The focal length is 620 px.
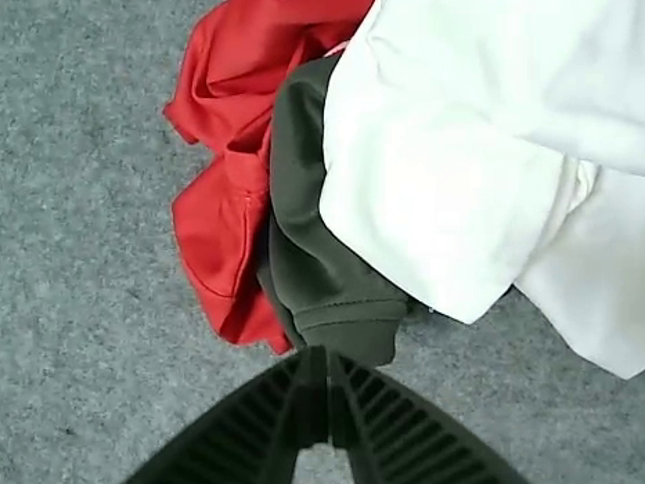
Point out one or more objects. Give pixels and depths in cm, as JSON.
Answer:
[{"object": "white shirt", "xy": [544, 133], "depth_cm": 19.5}, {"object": "dark olive shirt", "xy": [324, 273], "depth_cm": 23.9}, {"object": "red shirt", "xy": [247, 107], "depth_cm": 28.9}]

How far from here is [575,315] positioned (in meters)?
0.23

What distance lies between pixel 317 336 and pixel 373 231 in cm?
4.5

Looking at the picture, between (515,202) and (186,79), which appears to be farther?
(186,79)

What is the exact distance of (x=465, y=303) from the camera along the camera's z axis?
23.5 centimetres

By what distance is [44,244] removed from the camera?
357 mm

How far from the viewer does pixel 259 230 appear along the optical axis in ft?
0.89

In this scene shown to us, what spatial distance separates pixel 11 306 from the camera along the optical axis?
0.36 metres

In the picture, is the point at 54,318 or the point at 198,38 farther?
the point at 54,318

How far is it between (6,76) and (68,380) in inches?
7.09

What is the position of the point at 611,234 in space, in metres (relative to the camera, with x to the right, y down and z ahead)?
(0.106, -0.003, 0.223)

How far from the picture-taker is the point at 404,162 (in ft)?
0.73

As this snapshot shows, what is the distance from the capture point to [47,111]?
1.205ft

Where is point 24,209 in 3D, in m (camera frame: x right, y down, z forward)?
(-0.167, -0.018, 0.363)

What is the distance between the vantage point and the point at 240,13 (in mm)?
256

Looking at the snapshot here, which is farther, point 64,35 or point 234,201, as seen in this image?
point 64,35

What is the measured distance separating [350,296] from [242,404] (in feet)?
0.39

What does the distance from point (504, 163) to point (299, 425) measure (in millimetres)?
123
